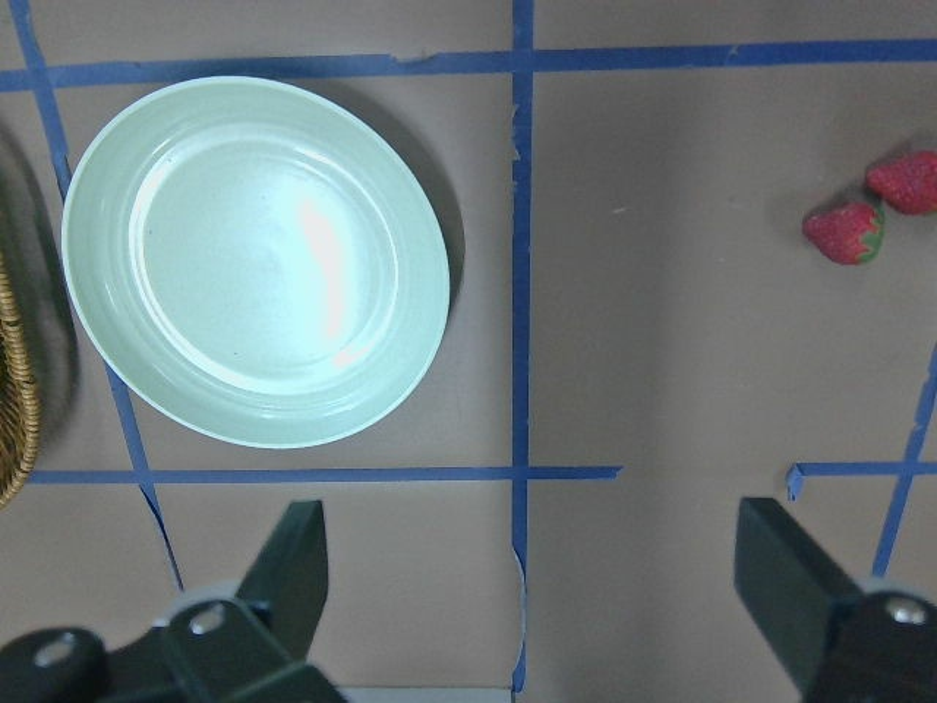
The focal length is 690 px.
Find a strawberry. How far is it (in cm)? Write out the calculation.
Position in the image: (846, 233)
Edges: (843, 205), (843, 264)
Size in the image = 264 − 205 = 59 px
Actual size ≈ 2.9 cm
Distance from the camera = focal length × actual size / size in the image = 690 × 2.9 / 59 = 33.9 cm
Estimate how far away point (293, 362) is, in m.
0.387
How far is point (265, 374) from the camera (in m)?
0.390
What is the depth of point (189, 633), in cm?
9.5
